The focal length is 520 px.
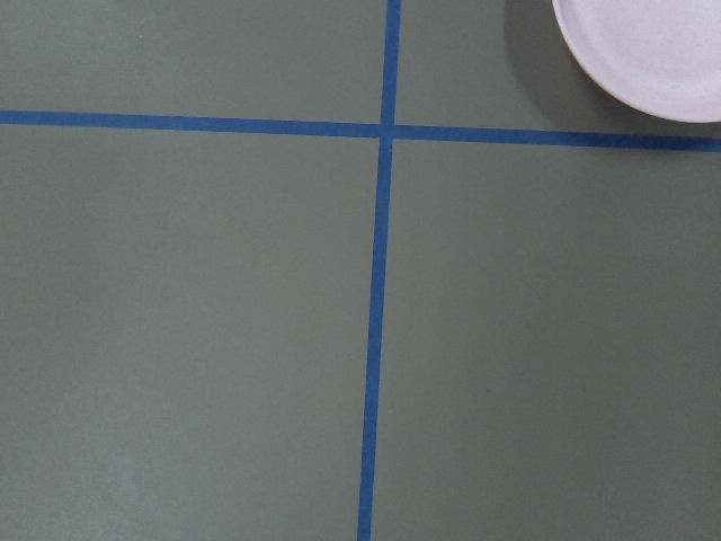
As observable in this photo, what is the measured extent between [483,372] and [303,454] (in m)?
0.145

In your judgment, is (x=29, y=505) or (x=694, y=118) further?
(x=29, y=505)

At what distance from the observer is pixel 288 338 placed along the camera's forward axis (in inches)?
15.06

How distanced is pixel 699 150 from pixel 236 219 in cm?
33.3

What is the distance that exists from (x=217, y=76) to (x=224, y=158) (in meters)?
0.059

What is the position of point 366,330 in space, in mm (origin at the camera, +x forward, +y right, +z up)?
(381, 5, -42)

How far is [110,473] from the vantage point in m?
0.391

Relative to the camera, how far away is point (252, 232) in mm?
380

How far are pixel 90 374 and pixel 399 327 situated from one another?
232mm

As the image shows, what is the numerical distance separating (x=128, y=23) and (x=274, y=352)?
26.0cm

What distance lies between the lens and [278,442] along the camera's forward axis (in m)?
0.386

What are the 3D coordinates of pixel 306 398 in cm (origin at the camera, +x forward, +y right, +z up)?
(38.4, -3.9, -9.2)

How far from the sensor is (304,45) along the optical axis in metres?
0.373

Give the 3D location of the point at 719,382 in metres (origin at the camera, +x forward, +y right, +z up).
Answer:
(0.374, 0.258, -0.079)

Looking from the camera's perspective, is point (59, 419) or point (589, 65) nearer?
point (589, 65)

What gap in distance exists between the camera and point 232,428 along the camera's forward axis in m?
0.387

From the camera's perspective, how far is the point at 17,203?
0.384 metres

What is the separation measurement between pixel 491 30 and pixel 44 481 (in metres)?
0.467

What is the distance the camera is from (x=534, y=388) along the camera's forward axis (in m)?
0.379

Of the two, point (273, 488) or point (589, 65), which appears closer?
point (589, 65)

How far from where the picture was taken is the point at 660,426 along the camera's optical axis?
37.7 centimetres
